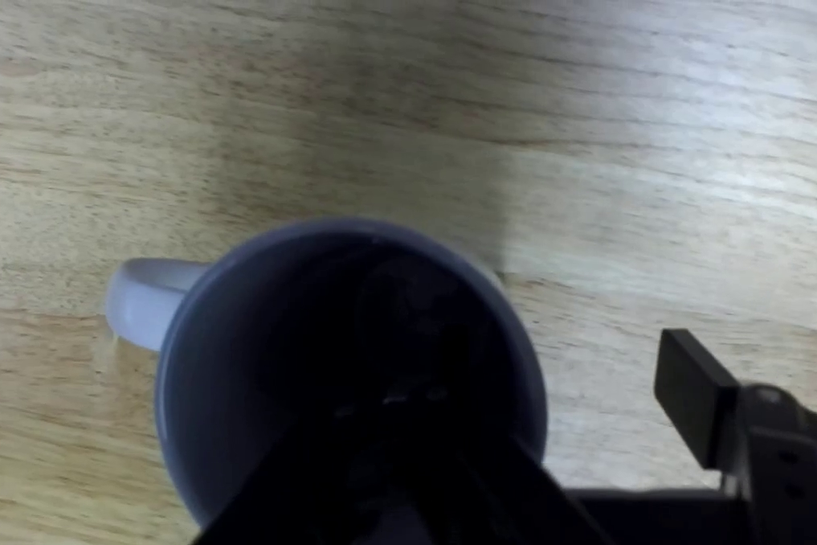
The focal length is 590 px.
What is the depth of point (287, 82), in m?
0.24
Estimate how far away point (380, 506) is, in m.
0.12
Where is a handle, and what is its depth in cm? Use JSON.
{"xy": [152, 282], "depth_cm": 15.2}
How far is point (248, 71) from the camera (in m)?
0.24
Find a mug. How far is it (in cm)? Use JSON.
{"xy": [255, 330], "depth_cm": 15.8}
